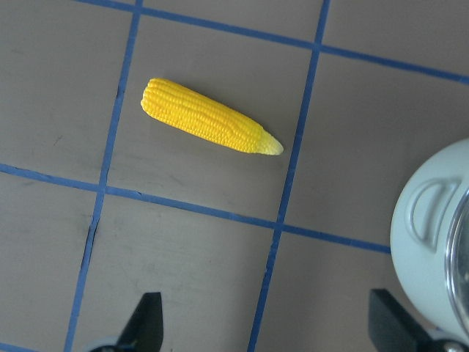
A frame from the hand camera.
(1) distance from fingertips to the lid in centimetres?
Solution: 24.9 centimetres in a straight line.
(2) How far forward is the corn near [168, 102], measured from the fingertips along where the gripper points in centimetres?
Solution: Approx. 25.1 centimetres.
(3) does the tool need to go right to center on the corn
Solution: No
(4) In the hand cam, gripper up or down to aim squarely at the corn?
Solution: Up, toward the corn.
